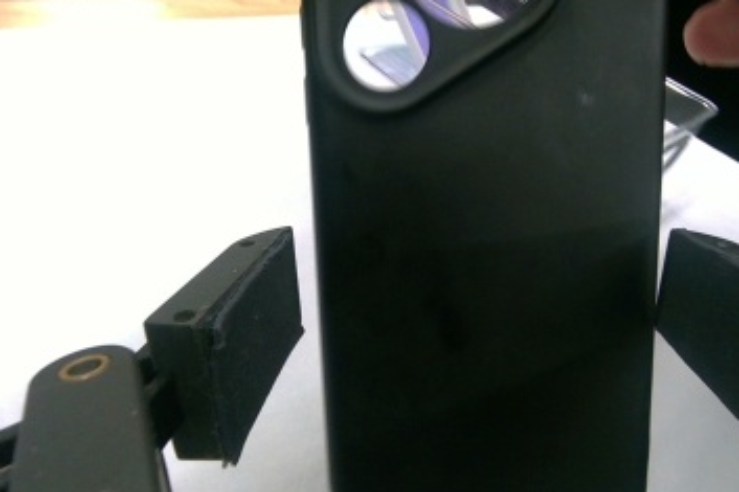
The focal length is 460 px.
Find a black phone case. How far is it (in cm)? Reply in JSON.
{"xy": [488, 168], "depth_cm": 8.7}
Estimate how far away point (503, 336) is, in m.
0.087
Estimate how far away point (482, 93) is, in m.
0.086
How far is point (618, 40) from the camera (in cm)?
8.8
